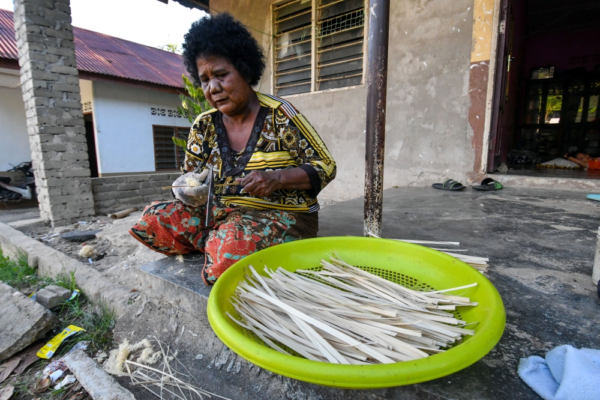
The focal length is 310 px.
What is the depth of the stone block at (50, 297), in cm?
227.5
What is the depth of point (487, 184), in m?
3.52
